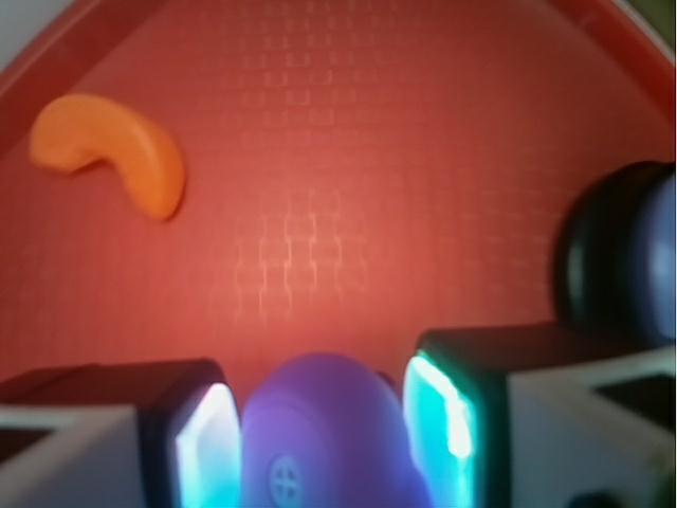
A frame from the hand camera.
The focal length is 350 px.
pixel (639, 129) camera distance = 127 mm
which farther pixel (476, 291) or pixel (664, 248) = Pixel (476, 291)
pixel (117, 197) depth estimate = 123 mm
point-to-point distance pixel (89, 290)–pixel (117, 197) = 35 mm
